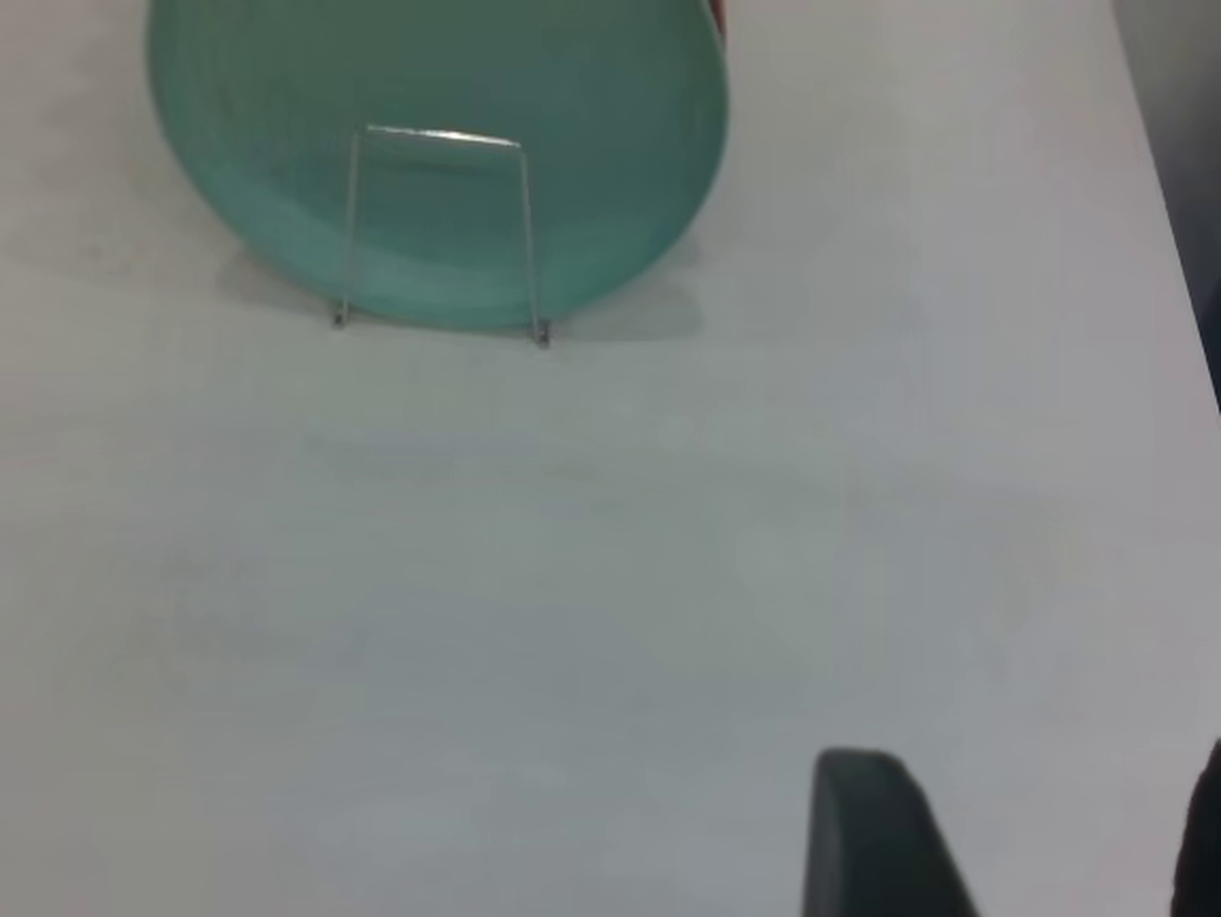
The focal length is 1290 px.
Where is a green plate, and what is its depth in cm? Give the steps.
Position in the image: (608, 86)
Opposite edges: (182, 164), (719, 164)
Span in pixels = 719 - 182 = 537 px
True span ≈ 20.8 cm
Distance from the camera = focal length · true span / span in pixels = 1290 · 20.8 / 537 = 50.0 cm
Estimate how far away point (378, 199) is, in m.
0.534
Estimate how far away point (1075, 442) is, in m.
0.520
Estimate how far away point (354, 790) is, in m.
0.432
